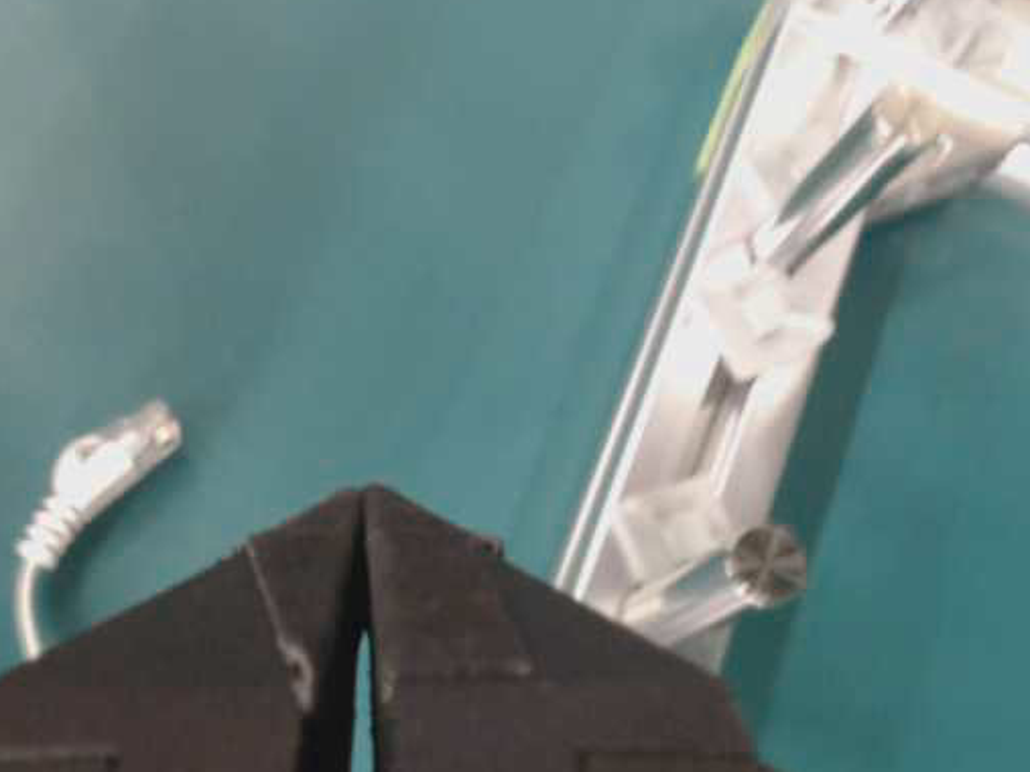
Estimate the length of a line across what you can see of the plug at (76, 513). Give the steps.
Real size: about 4.9 cm
Edges: (13, 610), (151, 401)
Size in pixels = sqrt((151 - 13)^2 + (610 - 401)^2) = 250 px
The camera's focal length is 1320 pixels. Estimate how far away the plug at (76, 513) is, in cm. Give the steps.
Depth = focal length * real size / size in pixels = 1320 * 4.9 / 250 = 25.9 cm
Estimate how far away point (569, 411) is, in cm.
28.4
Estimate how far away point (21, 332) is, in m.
0.27
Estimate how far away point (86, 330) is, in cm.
27.5
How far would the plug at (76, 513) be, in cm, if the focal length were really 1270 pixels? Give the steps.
Depth = focal length * real size / size in pixels = 1270 * 4.9 / 250 = 24.9 cm
